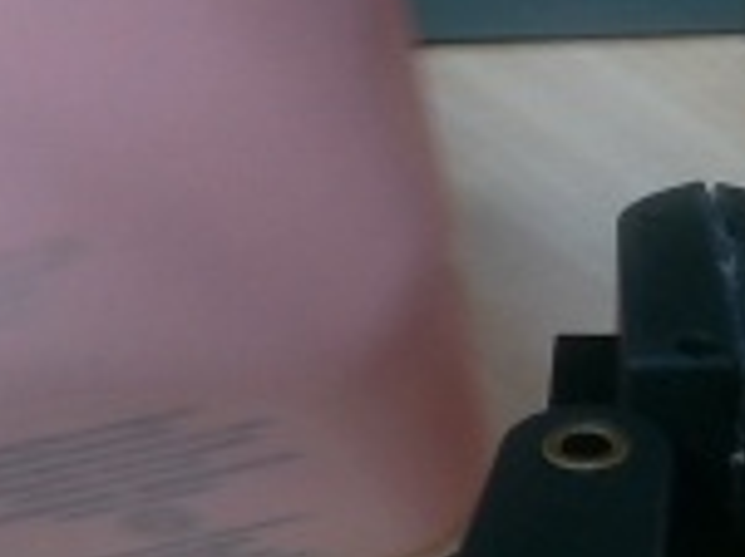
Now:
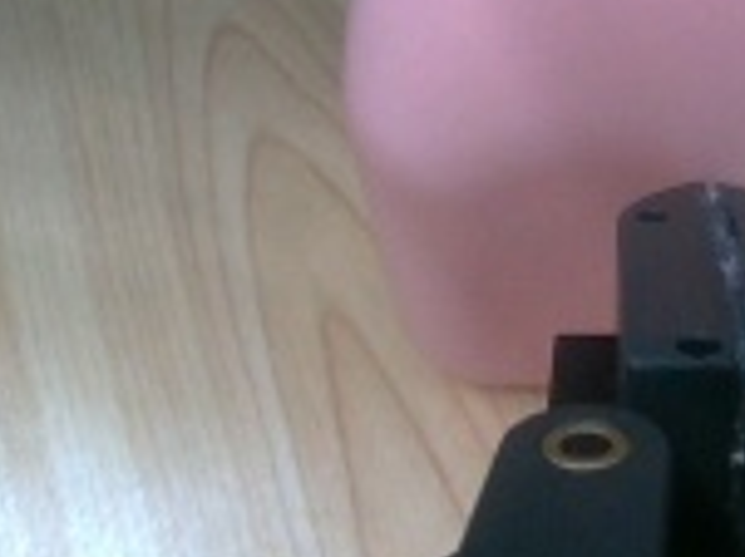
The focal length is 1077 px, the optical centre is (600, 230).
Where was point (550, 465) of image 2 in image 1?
on the gripper
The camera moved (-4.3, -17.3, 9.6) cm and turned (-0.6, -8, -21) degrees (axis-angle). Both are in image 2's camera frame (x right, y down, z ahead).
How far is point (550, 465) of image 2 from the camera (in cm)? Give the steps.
Same point in image 1: it moves with the camera, so can't triangulate
Depth ≈ 7.0 cm
